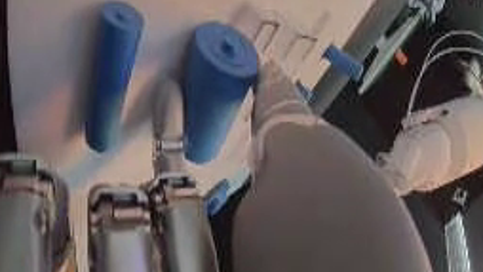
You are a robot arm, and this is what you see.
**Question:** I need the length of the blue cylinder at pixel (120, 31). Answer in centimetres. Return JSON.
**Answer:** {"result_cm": 5}

